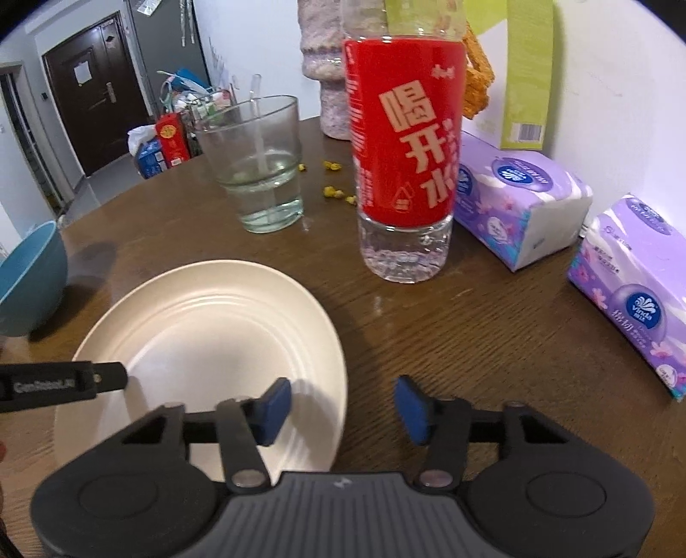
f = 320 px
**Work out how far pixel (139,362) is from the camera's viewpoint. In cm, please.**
18.9 cm

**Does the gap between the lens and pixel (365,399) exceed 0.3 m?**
No

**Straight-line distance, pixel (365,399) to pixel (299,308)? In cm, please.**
6.5 cm

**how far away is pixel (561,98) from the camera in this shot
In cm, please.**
18.8 cm

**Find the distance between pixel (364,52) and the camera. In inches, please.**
4.2 in

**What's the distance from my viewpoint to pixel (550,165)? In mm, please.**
191 mm

